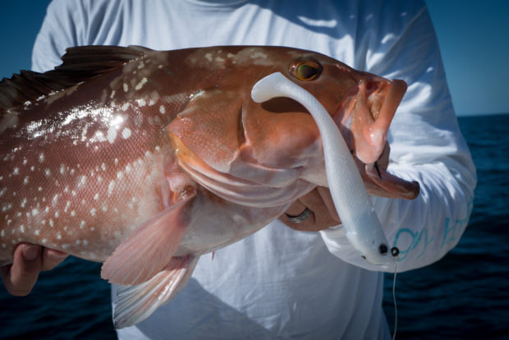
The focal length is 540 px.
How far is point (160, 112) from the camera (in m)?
0.556
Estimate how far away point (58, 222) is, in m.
0.600
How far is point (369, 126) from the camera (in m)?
0.464
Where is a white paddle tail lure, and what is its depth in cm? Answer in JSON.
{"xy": [337, 164], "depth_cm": 43.5}
